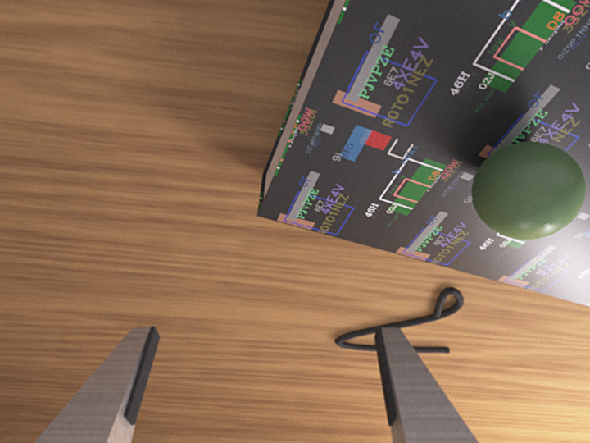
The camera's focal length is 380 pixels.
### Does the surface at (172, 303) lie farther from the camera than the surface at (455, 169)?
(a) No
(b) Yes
(b)

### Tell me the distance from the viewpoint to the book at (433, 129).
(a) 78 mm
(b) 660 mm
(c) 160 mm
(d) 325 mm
(c)

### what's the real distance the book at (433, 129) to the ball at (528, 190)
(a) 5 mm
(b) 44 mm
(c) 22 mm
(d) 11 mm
(b)

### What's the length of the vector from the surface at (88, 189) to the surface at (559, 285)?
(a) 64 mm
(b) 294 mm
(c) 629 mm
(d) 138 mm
(b)

